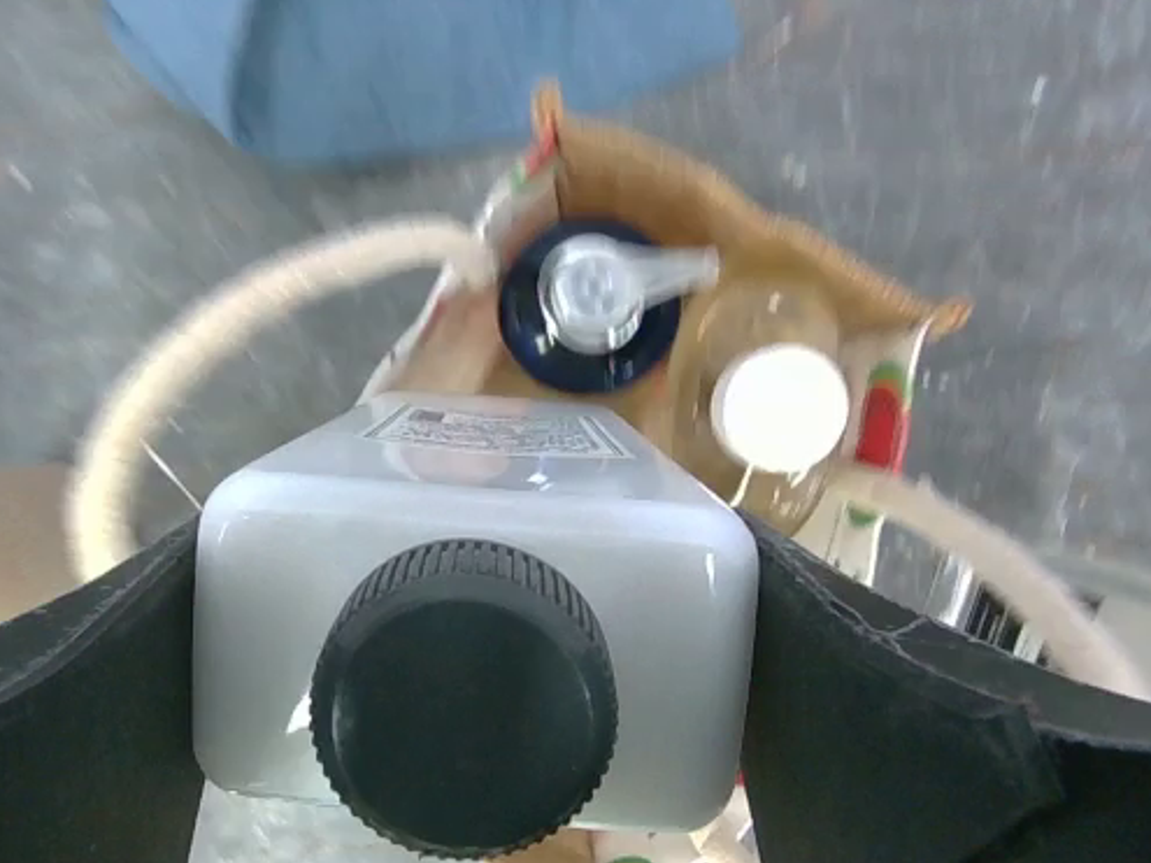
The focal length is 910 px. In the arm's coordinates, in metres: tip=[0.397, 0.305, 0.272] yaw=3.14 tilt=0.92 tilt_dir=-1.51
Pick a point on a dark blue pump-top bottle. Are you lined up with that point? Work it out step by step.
Dark blue pump-top bottle: pixel (589, 308)
Going straight down, the gripper lands at: (472, 540)
Offset right in the image: about 0.022 m
Offset up in the image: about 0.052 m
Image right, in the arm's axes = (cos(yaw), sin(yaw)) = (cos(3.14), sin(3.14)) = (-1.000, 0.002)
Image up, in the arm's axes = (-sin(yaw), cos(yaw)) = (-0.002, -1.000)
Move = offset right * image right + offset up * image up = 0.022 * (-1.000, 0.002) + 0.052 * (-0.002, -1.000) = (-0.022, -0.052) m
Goal = tip + move = (0.397, 0.305) + (-0.022, -0.052) = (0.375, 0.253) m
Distance to move = sqrt((-0.022)^2 + (-0.052)^2) = 0.056 m
Lined up (within 0.02 m)? 0.056 >= 0.02, so no
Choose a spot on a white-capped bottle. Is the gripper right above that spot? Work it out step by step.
White-capped bottle: pixel (780, 405)
Going straight down, the gripper lands at: (472, 540)
Offset right in the image: about 0.068 m
Offset up in the image: about 0.027 m
Image right, in the arm's axes = (cos(yaw), sin(yaw)) = (cos(3.14), sin(3.14)) = (-1.000, 0.002)
Image up, in the arm's axes = (-sin(yaw), cos(yaw)) = (-0.002, -1.000)
Move = offset right * image right + offset up * image up = 0.068 * (-1.000, 0.002) + 0.027 * (-0.002, -1.000) = (-0.068, -0.027) m
Goal = tip + move = (0.397, 0.305) + (-0.068, -0.027) = (0.329, 0.278) m
Distance to move = sqrt((-0.068)^2 + (-0.027)^2) = 0.073 m
Lined up (within 0.02 m)? 0.073 >= 0.02, so no
